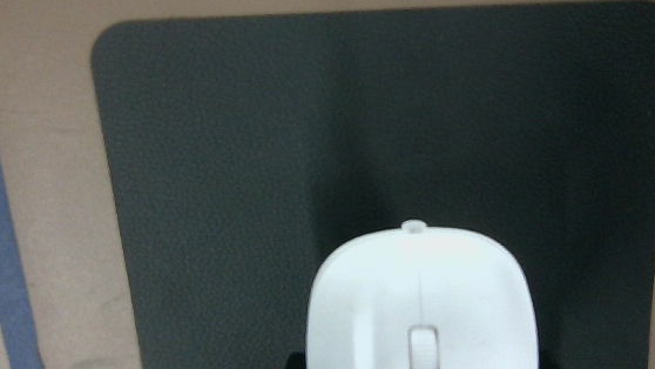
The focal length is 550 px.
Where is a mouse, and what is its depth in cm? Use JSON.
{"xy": [420, 334], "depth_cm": 12.9}
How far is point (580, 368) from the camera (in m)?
0.185
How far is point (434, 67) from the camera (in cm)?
15.7
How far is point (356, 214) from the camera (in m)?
0.164
